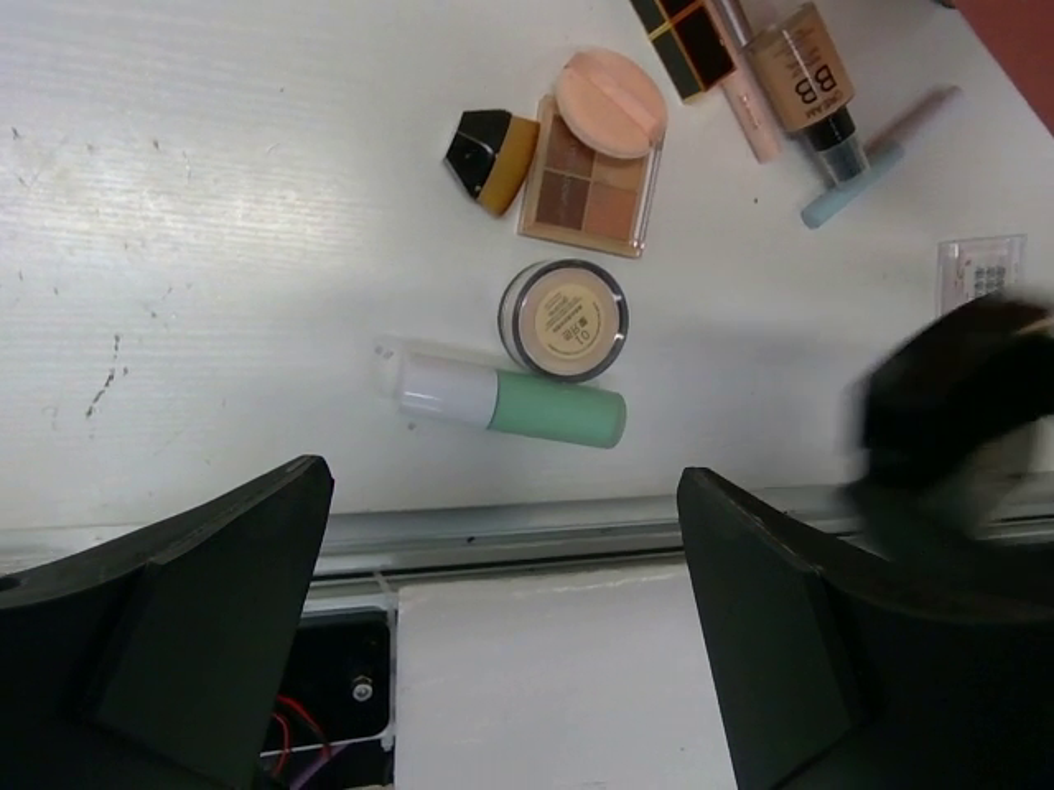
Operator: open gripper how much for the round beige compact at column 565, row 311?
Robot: Just about 7 cm.
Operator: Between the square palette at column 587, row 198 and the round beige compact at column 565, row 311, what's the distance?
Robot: Estimated: 6 cm.
